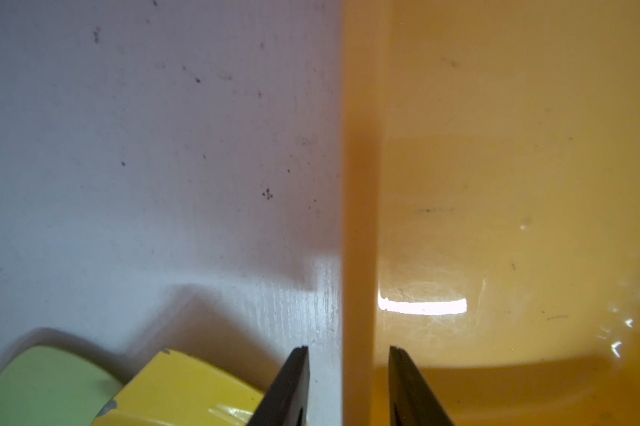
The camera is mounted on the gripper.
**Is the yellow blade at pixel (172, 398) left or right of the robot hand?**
left

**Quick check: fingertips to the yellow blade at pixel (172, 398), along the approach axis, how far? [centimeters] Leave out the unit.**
0.6

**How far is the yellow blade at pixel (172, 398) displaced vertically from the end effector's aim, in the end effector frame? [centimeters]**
down 3.1

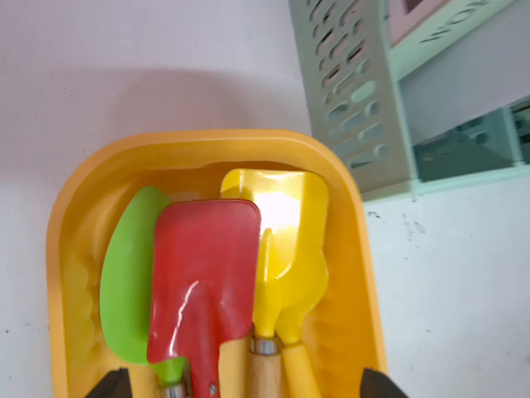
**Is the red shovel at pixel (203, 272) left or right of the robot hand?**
left

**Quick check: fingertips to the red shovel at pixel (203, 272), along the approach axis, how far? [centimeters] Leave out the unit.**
8.7

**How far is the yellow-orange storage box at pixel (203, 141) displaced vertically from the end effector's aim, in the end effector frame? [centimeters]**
up 3.8

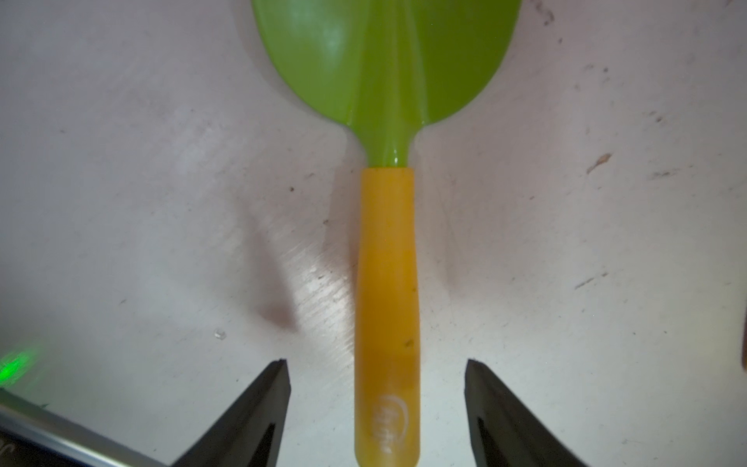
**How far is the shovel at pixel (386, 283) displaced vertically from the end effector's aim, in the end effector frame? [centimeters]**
up 3.7

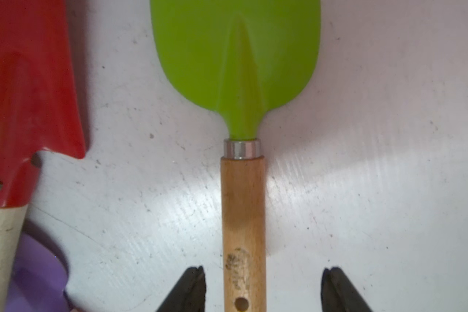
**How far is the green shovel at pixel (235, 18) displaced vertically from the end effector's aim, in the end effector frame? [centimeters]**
up 8.5

